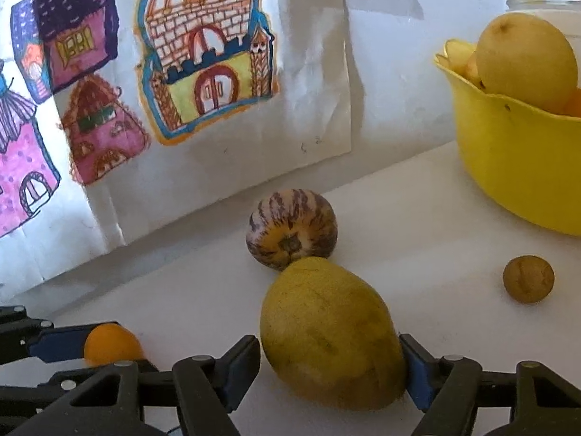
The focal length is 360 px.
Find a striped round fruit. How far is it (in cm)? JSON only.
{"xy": [292, 235], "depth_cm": 18.9}
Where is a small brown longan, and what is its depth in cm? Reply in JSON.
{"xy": [528, 280], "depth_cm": 16.5}
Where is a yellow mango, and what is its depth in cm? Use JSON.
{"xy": [327, 329], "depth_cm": 11.1}
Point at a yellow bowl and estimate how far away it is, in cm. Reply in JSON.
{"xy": [560, 178], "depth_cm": 16.3}
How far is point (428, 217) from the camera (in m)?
0.24
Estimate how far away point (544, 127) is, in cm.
14.3
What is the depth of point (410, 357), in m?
0.11
